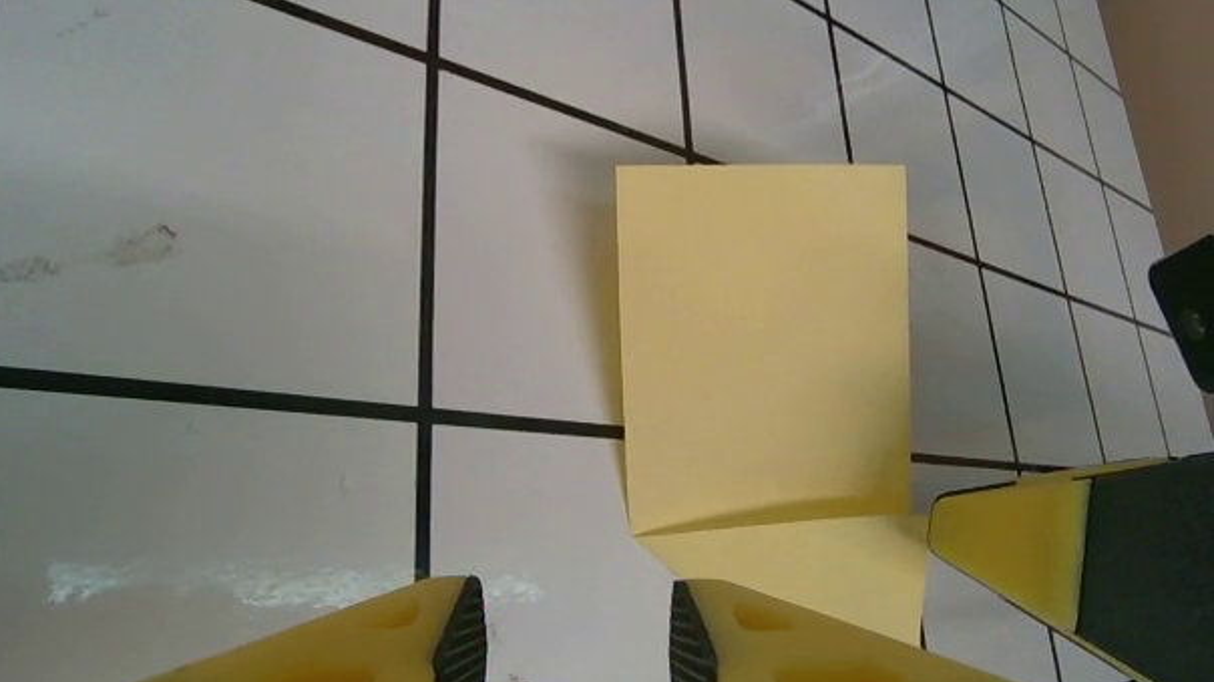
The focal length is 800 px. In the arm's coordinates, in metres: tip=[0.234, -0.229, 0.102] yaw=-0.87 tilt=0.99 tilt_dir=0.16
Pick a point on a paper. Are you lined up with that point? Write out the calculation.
Paper: pixel (764, 288)
Where the gripper would land, going straight down: (298, 609)
Offset right in the picture ~ 0.109 m
Offset up in the picture ~ 0.086 m
Picture right, in the arm's axes = (cos(yaw), sin(yaw)) = (cos(-0.87), sin(-0.87)) = (0.645, -0.764)
Picture up, in the arm's axes = (-sin(yaw), cos(yaw)) = (0.764, 0.645)
Move = offset right * picture right + offset up * picture up = 0.109 * (0.645, -0.764) + 0.086 * (0.764, 0.645) = (0.136, -0.028) m
Target = tip + move = (0.234, -0.229) + (0.136, -0.028) = (0.370, -0.257) m
Distance to move = sqrt(0.136**2 + (-0.028)**2) = 0.139 m
Lined up (within 0.02 m)? 0.139 >= 0.02, so no
